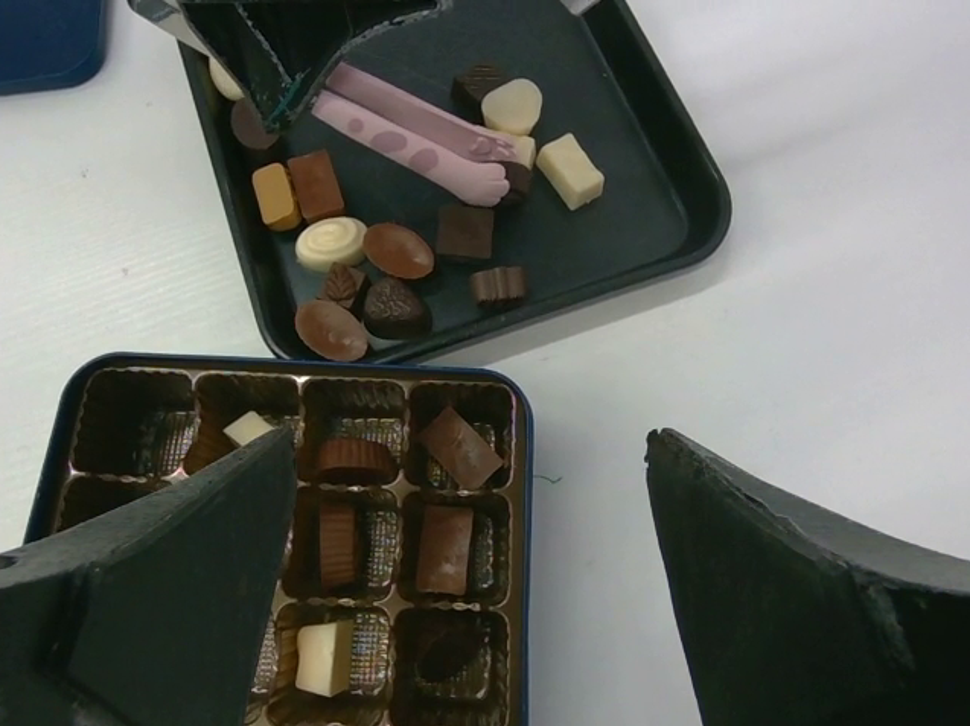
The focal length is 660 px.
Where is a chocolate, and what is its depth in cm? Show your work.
Pixel: (396, 315)
Edge pixels: (364, 308), (427, 308)
Size in the image = 427 - 364 = 63 px
Actual size ≈ 2.9 cm
Depth = focal length * actual size / size in the image = 660 * 2.9 / 63 = 30.4 cm
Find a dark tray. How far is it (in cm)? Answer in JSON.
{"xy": [599, 250], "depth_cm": 34.0}
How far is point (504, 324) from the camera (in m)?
0.30
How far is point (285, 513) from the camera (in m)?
0.14
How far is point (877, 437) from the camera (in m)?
0.31
